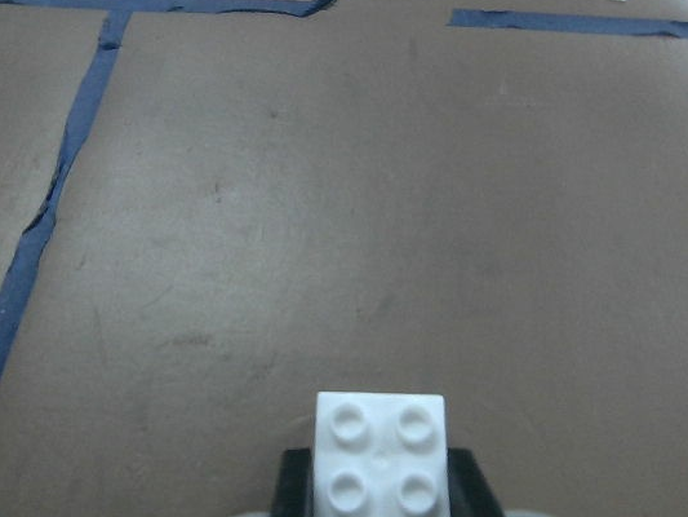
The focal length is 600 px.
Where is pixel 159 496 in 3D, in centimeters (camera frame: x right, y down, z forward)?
(-4.9, 6.3, 15.6)

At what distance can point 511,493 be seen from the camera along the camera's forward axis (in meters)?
0.16

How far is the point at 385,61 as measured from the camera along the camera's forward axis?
0.23m

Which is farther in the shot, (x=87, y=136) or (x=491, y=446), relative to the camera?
(x=87, y=136)

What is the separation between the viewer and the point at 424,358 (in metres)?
0.17

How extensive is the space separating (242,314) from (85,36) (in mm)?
142

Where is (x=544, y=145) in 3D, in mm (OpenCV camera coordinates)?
(70, -40, 214)

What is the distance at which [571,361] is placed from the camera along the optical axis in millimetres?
175

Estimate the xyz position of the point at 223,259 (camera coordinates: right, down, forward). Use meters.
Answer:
(-0.038, 0.000, 0.192)

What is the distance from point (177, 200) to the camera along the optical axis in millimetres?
202

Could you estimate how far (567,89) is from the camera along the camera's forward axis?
227 millimetres

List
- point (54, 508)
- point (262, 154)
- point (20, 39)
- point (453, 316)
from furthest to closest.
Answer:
point (20, 39) > point (262, 154) > point (453, 316) > point (54, 508)

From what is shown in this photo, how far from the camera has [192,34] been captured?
242 millimetres

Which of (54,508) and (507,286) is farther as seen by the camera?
(507,286)

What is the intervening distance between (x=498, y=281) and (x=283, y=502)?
0.10 metres

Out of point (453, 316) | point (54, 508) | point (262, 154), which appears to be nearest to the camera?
point (54, 508)

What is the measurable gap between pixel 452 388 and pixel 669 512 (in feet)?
0.20

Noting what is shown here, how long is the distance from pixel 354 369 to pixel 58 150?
0.13 metres

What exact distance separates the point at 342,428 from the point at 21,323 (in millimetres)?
106

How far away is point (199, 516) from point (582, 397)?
0.11 meters

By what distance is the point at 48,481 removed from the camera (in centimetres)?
15.8

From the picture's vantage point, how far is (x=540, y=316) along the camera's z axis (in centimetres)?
18.2

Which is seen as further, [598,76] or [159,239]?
[598,76]
